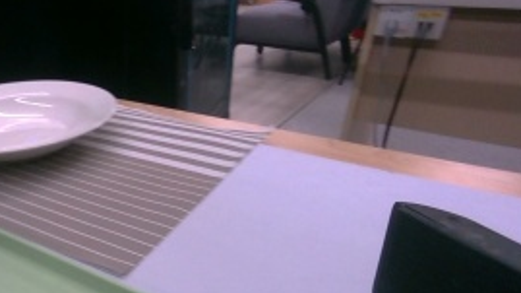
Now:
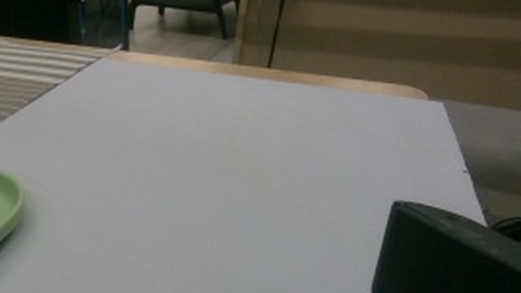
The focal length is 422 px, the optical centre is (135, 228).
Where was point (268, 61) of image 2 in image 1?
[389, 114]
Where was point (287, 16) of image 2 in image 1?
[417, 68]
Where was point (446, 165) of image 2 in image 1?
out of view
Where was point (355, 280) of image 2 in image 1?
out of view
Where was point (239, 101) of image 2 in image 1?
hidden
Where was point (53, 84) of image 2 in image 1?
[216, 178]
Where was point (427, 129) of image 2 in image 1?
out of view
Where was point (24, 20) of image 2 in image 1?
[135, 66]
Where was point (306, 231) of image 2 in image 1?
out of view
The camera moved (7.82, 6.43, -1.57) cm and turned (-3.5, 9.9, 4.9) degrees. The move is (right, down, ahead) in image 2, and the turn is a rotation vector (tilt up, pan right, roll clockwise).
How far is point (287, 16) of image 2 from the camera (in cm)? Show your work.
In image 1: (417, 68)
Lens distortion: small
Without the rotation = (417, 68) rotated by (3.5, -9.9, -4.9) degrees = (313, 35)
Disparity in x = 313 - 287 = 26 px
Pixels from centre = 313 - 135 = 178 px
Depth = (focal length × move right - pixels from centre × move ahead) / disparity = (422 × 7.82 - 178 × (-1.57)) / 26 = (3300.04 - (-279.46)) / 26 = 3579.5 / 26 = 137.7 cm
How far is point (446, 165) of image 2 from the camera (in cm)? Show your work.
In image 1: out of view, so can't triangulate
Depth ≈ 26.9 cm
